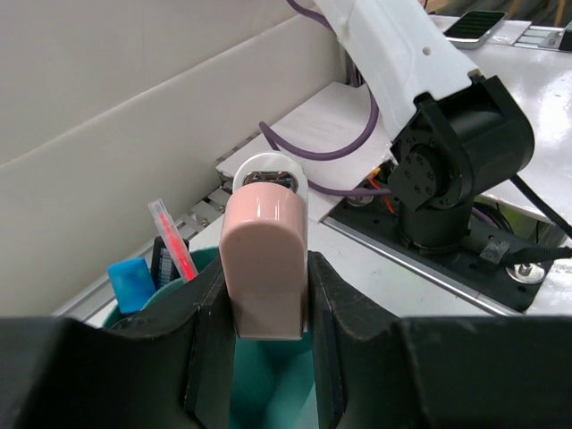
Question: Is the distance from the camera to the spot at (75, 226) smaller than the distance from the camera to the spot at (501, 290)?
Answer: no

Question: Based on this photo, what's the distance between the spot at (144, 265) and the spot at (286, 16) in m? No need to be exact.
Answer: 0.42

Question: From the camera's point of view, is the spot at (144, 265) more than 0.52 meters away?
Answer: no

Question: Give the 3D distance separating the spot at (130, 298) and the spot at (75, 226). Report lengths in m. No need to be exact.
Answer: 0.21

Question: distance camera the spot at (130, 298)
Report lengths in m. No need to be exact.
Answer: 0.23

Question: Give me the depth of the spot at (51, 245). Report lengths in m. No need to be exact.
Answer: 0.37

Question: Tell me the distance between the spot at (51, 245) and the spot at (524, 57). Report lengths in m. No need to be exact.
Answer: 0.72

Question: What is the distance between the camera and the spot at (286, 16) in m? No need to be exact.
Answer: 0.49

